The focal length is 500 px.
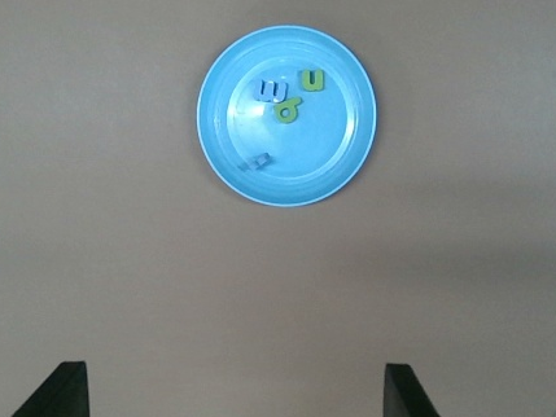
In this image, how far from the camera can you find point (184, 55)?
57.5cm

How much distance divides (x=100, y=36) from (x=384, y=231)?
1.321 ft

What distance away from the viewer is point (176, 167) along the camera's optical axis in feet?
1.952

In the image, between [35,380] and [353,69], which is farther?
[35,380]

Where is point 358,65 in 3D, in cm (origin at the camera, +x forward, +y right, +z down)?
(54.2, 8.7, -15.5)

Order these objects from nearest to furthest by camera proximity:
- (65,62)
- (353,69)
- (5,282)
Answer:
(353,69), (65,62), (5,282)

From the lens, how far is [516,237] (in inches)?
23.10

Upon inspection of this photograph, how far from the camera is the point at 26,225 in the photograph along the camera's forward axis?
2.020 ft

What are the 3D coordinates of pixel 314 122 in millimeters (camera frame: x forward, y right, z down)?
(572, 41, -98)

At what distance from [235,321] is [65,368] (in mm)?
486

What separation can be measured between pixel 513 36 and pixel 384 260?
0.948 feet

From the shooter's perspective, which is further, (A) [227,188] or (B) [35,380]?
(B) [35,380]

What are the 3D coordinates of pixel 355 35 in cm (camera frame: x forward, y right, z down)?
(56.3, 8.7, -19.5)

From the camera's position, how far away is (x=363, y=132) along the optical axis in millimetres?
561

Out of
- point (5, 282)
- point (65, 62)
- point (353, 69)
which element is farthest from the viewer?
point (5, 282)

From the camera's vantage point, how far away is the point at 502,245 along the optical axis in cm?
58.9

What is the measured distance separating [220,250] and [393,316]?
0.222 m

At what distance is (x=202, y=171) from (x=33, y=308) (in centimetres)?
28.4

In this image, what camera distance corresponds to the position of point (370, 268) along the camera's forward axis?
0.601 m

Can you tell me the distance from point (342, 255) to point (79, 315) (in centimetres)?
33.8

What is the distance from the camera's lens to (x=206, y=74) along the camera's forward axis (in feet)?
1.895

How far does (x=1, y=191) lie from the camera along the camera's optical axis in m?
0.611
